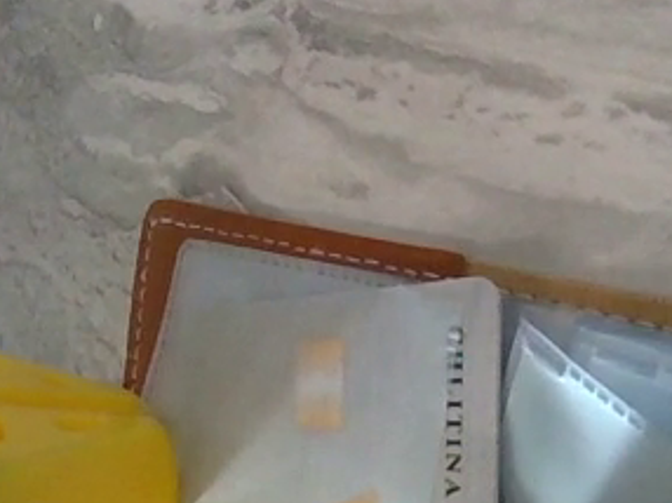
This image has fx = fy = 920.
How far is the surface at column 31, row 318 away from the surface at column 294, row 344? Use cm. 7.1cm
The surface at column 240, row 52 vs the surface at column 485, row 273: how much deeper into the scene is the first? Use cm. 3.1cm
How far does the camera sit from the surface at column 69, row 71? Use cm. 16.5cm
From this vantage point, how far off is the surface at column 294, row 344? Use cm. 11.5cm
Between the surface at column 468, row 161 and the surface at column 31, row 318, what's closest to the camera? the surface at column 468, row 161
